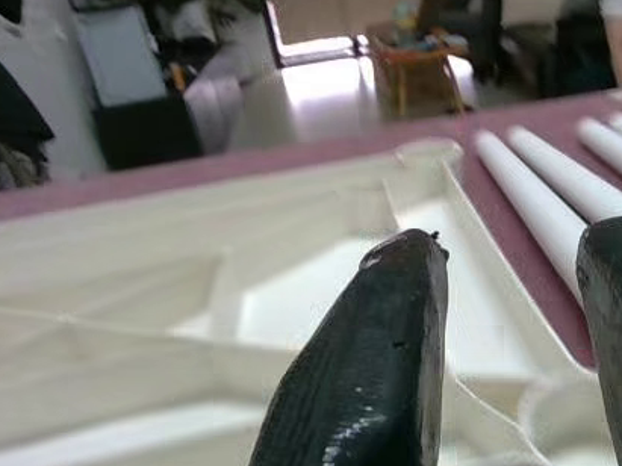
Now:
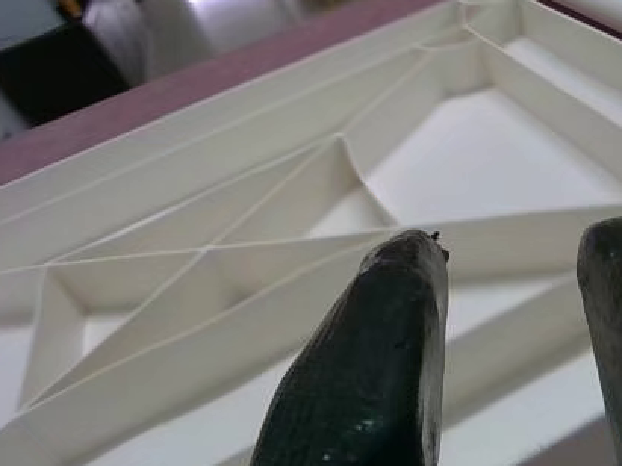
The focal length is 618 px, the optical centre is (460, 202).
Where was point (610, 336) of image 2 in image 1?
on the gripper
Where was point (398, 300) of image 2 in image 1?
on the gripper
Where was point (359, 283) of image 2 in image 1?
on the gripper
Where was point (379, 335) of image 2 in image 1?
on the gripper
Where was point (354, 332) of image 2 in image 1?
on the gripper
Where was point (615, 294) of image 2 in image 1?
on the gripper
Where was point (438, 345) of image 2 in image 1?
on the gripper
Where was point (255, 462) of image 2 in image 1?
on the gripper
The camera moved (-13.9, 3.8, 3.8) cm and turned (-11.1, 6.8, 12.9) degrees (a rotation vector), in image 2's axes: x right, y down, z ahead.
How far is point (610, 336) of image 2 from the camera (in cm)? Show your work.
In image 1: it moves with the camera, so can't triangulate
Depth by eye ≈ 8.1 cm
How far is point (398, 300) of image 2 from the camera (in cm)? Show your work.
In image 1: it moves with the camera, so can't triangulate
Depth by eye ≈ 7.1 cm
